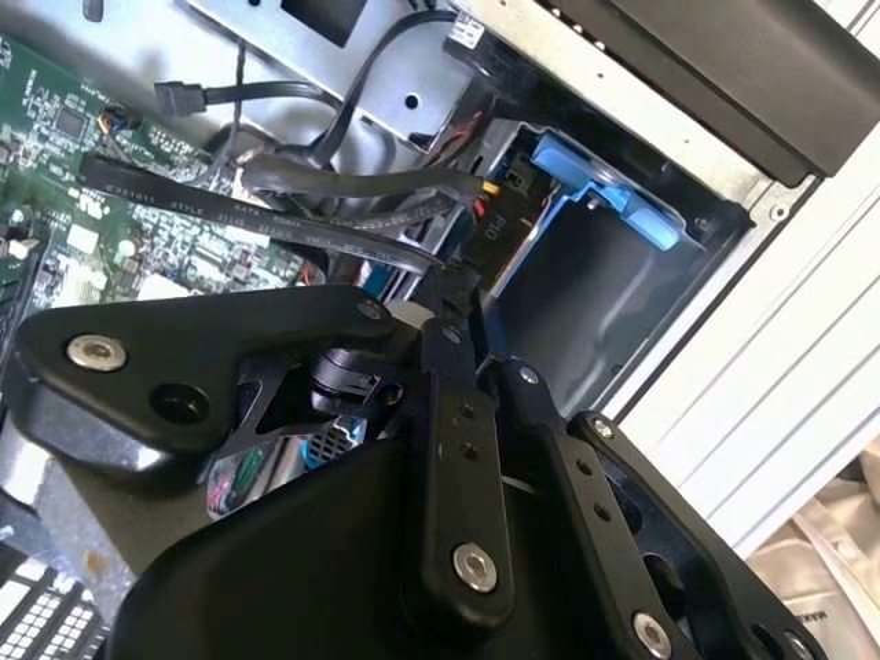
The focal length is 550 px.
Using depth, how far is the green motherboard seen at (77, 246) from the small black connector seen at (179, 99), in centimetres? Don't use digits. Answer: Eleven centimetres
How wide is the small black connector seen at (179, 99), for grasping purposes, in centimetres? Don't use digits. Answer: Two centimetres
